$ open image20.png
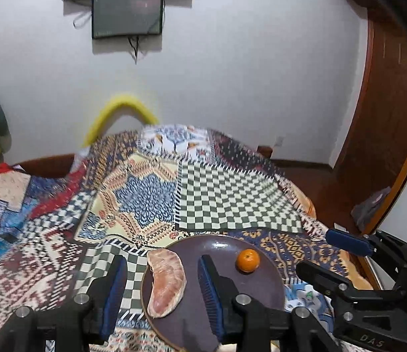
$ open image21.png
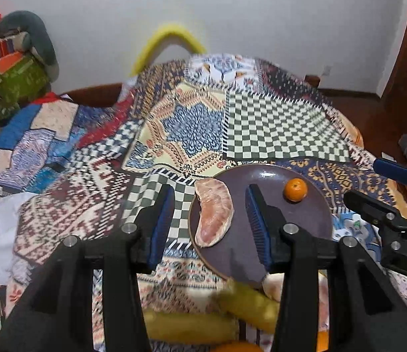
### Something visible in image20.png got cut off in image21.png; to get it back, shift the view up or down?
Up.

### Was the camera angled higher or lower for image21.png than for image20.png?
Lower.

